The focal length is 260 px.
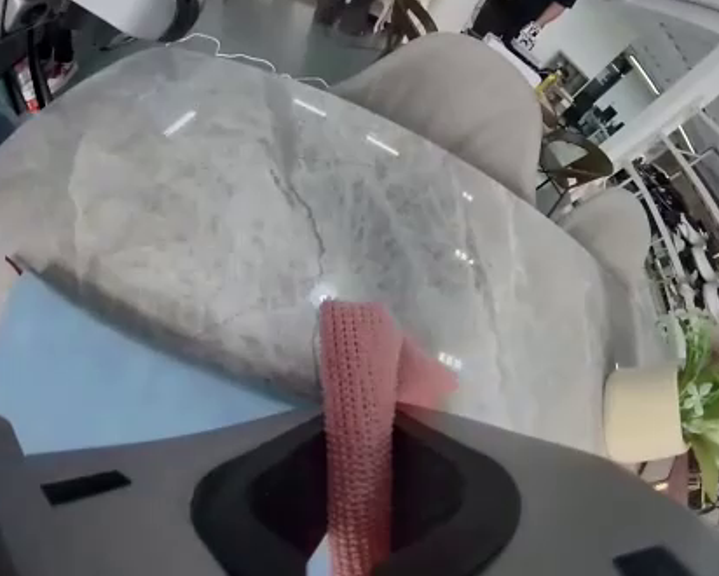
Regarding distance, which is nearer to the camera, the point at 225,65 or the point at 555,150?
the point at 225,65

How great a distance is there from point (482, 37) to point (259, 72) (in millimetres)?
1763

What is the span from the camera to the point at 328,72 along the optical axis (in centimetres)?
156.9

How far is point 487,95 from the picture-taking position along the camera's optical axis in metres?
0.360

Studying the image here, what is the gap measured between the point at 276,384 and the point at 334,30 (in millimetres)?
3097

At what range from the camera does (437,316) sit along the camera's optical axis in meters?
0.161

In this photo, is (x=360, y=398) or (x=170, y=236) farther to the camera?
(x=170, y=236)

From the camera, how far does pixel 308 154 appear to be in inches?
6.65

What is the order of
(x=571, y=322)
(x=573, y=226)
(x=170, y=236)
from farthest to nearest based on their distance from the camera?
(x=573, y=226) → (x=571, y=322) → (x=170, y=236)

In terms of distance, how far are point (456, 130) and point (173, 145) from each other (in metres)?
0.461

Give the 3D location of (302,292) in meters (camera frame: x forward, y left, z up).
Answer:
(0.136, 0.030, -0.002)

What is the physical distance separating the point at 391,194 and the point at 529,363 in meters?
0.167

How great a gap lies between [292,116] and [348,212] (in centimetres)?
9.6

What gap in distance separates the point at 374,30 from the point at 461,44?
10.155 feet

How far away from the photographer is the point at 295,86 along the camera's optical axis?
19.2 cm

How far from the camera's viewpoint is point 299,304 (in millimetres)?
133

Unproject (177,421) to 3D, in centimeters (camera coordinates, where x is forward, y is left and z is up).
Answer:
(8.8, 7.3, -5.4)

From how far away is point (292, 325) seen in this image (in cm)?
12.8

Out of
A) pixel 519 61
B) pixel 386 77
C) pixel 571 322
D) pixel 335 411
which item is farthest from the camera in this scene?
pixel 519 61

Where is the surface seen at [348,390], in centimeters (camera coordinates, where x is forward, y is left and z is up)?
(8.0, 0.4, -3.2)

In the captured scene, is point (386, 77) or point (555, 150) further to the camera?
point (555, 150)

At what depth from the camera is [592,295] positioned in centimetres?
26.0

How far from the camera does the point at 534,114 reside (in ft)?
1.135
